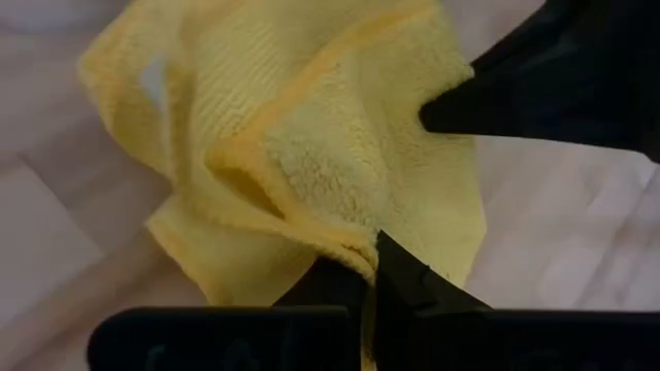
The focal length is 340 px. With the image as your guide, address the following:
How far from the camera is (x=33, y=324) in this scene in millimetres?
110

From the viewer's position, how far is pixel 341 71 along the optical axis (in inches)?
4.51

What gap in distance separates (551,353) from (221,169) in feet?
0.298

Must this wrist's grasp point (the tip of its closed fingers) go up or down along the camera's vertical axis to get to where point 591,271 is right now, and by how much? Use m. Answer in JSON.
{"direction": "down", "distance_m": 0.048}

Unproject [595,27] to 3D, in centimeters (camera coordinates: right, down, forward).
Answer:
(8.3, -5.1, 10.4)

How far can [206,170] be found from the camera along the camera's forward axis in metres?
0.104

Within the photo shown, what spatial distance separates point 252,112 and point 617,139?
0.127 meters

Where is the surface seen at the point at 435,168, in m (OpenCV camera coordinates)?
(0.044, -0.009, 0.141)

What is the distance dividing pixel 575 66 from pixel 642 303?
1.043 feet

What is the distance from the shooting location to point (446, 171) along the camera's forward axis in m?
0.143

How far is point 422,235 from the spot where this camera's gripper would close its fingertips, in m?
0.037

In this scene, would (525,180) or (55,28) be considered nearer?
(55,28)

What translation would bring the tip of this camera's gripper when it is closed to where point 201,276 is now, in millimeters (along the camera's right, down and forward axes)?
(-54, 10, 1)

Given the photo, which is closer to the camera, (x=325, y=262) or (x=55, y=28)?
(x=325, y=262)

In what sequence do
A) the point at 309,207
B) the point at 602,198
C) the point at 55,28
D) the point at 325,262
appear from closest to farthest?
the point at 325,262, the point at 309,207, the point at 55,28, the point at 602,198

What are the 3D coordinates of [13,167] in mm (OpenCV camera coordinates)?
(-107, -7, 111)

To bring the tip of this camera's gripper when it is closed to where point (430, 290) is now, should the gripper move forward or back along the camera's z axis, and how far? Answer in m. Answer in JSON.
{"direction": "back", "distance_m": 0.044}

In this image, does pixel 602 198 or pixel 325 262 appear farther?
pixel 602 198

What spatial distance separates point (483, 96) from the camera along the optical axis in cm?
12.4

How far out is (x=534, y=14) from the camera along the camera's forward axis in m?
0.114

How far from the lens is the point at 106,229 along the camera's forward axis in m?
0.121

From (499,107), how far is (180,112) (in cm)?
11.3

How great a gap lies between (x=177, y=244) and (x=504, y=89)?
12.7 centimetres

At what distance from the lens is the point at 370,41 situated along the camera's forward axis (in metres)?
0.120

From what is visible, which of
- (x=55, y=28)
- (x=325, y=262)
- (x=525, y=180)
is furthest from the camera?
(x=525, y=180)

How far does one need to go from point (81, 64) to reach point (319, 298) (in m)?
0.116

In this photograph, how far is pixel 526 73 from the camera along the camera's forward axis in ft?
0.381
